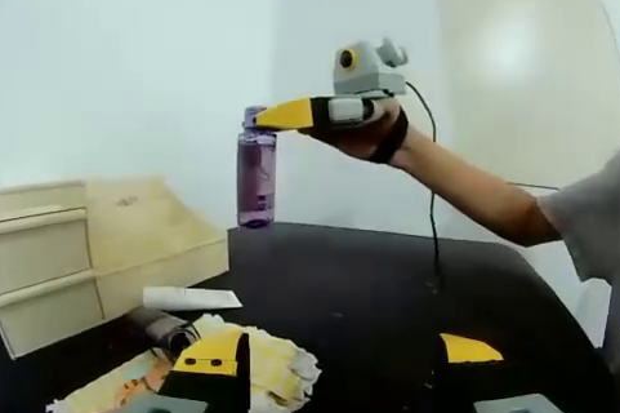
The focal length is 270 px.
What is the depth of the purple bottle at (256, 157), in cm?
23.7
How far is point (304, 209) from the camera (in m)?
0.781
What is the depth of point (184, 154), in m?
0.525
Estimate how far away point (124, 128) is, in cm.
37.0
